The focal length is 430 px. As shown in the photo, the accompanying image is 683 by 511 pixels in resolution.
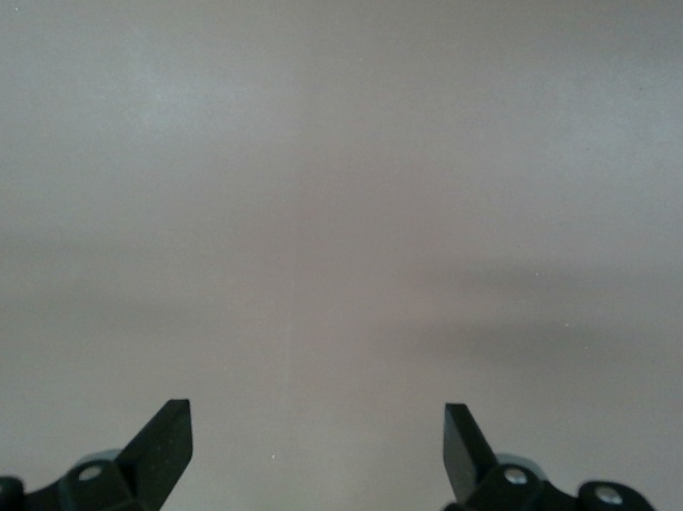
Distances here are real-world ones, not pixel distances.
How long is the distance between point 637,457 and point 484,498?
0.63 metres

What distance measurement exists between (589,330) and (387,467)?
0.32 metres

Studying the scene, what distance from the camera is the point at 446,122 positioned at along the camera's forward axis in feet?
1.63

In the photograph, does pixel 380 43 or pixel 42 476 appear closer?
pixel 380 43

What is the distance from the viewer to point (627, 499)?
91 mm

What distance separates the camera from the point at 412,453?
1.916 ft

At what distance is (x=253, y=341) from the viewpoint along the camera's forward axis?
0.56m

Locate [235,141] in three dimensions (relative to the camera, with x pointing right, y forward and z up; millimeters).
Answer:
(-126, 511, 135)

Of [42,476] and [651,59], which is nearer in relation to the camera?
[651,59]

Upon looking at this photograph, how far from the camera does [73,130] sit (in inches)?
20.30

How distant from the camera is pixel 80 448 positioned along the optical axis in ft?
1.98

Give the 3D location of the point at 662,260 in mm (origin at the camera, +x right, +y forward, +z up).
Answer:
(397, 520, -6)

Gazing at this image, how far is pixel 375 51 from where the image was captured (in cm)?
48.5

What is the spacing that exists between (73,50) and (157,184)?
0.17m

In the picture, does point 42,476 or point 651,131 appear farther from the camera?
point 42,476

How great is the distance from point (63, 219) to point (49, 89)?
15.4cm

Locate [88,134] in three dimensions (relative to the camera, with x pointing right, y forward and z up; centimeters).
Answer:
(-30.3, 51.6, 14.5)

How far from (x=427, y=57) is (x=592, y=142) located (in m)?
0.22

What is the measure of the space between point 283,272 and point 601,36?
45.8 cm

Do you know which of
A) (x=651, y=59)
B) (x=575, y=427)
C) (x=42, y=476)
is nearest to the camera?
(x=651, y=59)

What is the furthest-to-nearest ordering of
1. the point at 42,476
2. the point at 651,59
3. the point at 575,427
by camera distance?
the point at 42,476 → the point at 575,427 → the point at 651,59

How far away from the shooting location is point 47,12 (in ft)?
1.61

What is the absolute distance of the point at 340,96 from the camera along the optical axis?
49.6 cm
